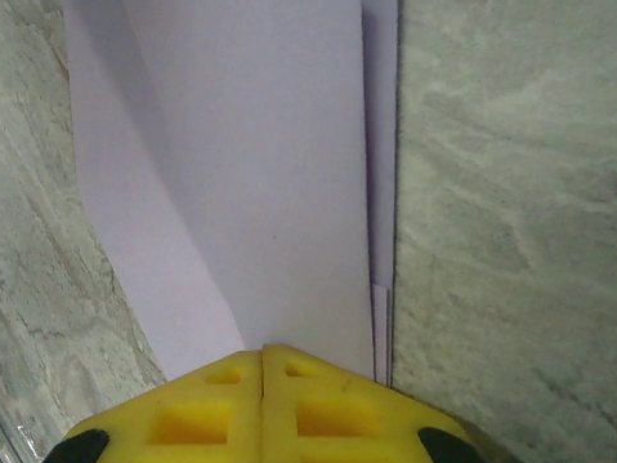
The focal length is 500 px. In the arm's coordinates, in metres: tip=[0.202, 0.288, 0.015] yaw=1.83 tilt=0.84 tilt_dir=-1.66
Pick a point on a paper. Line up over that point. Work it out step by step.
Paper: pixel (214, 34)
Spot straight below the gripper: (276, 367)
Gap right in the picture ~ -0.013 m
Gap up in the picture ~ 0.063 m
Picture right, in the arm's axes = (cos(yaw), sin(yaw)) = (cos(1.83), sin(1.83)) = (-0.256, 0.967)
Picture up, in the arm's axes = (-sin(yaw), cos(yaw)) = (-0.967, -0.256)
Move = gap right * picture right + gap up * picture up = -0.013 * (-0.256, 0.967) + 0.063 * (-0.967, -0.256) = (-0.058, -0.029) m
Target = tip + move = (0.202, 0.288) + (-0.058, -0.029) = (0.144, 0.259) m
Distance to move = sqrt((-0.058)**2 + (-0.029)**2) = 0.065 m
Lined up before moving (within 0.02 m)? 0.065 >= 0.02, so no
